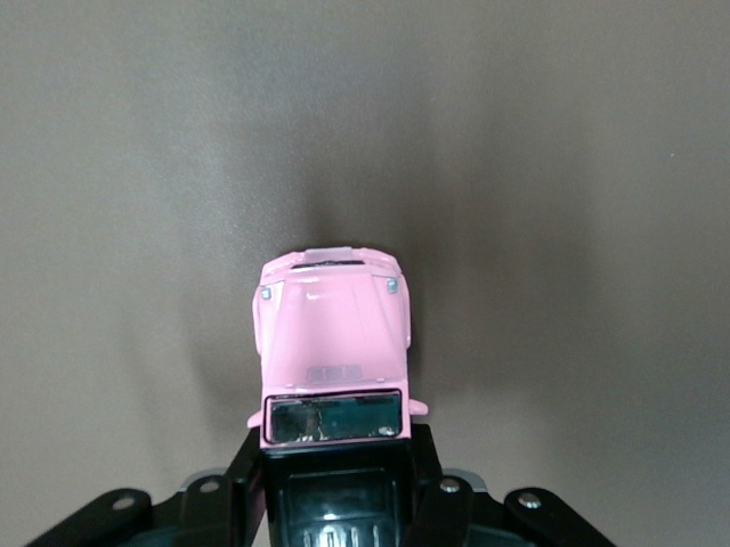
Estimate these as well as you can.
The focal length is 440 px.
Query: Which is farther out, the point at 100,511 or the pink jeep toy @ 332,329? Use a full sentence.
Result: In this photo, of the point at 100,511 and the pink jeep toy @ 332,329, the more distant one is the pink jeep toy @ 332,329.
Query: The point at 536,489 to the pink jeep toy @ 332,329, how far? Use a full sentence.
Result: In the real scene, the point at 536,489 and the pink jeep toy @ 332,329 are separated by 6.9 cm, point to point.
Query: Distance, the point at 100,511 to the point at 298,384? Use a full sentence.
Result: As the crow flies, the point at 100,511 to the point at 298,384 is 5.6 cm.
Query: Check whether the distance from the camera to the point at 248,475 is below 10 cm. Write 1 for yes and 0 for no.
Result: 0
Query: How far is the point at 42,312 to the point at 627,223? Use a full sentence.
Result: The straight-line distance between the point at 42,312 and the point at 627,223 is 21.7 cm.
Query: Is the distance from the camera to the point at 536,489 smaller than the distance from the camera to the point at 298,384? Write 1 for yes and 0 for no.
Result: 1
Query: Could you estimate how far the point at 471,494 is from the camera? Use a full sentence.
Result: The depth at the point at 471,494 is 11.3 cm.
